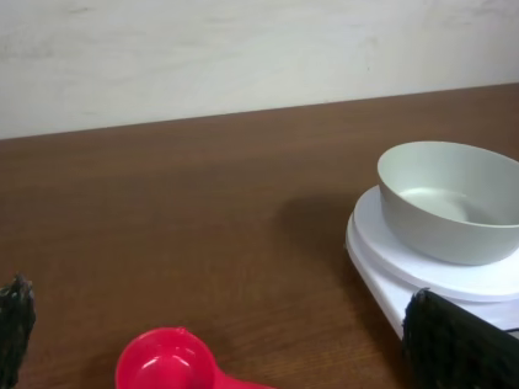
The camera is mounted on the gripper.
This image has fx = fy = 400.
What's the approach distance from the fingertips to the scoop seen at (166, 362)?
10.0 cm

To point directly at the scoop seen at (166, 362), which way does the arm need to shift in the wrist camera view, upward or downward?
down

Determine how far the end effector tips are from the bowl seen at (466, 202).
32.3 cm

Should the TCP slide left or right to align with the scoop seen at (166, 362)?
left

